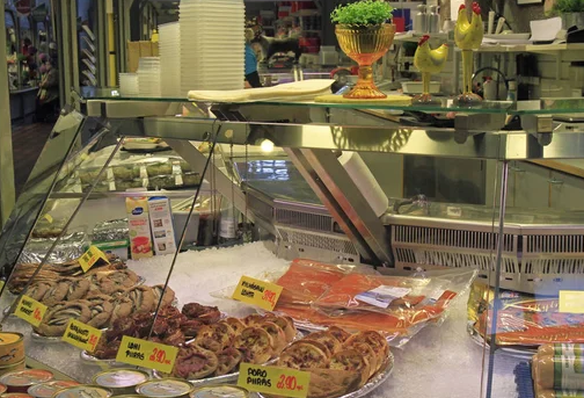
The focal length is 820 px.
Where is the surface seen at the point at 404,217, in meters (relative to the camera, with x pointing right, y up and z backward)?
(0.33, -0.05, -2.42)

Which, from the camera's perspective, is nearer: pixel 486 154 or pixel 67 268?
pixel 486 154

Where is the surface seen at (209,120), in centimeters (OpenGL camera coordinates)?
(-21, 20, -208)

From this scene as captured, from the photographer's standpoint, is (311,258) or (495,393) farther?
(311,258)

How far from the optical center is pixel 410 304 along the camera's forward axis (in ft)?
7.42

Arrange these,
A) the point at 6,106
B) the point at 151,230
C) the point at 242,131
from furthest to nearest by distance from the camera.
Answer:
the point at 6,106
the point at 151,230
the point at 242,131

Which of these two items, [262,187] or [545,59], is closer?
[262,187]

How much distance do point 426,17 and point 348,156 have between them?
243 inches

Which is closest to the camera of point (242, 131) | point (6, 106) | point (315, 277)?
point (242, 131)

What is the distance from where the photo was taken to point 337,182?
241 cm

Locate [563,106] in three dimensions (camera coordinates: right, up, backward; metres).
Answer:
(0.58, 0.20, -1.73)

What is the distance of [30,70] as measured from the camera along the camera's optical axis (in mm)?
8466

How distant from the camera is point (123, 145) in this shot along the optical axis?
2.85 meters

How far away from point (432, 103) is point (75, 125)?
1172 millimetres

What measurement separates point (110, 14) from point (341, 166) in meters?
11.1

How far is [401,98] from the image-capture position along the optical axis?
205 centimetres

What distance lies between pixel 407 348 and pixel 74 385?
2.74 ft

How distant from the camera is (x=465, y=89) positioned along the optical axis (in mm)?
1835

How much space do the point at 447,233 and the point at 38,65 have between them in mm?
7304

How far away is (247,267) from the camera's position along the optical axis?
9.21 feet

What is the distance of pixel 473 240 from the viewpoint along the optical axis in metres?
2.33

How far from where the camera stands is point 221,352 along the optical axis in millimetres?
2051

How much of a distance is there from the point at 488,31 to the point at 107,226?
232 inches
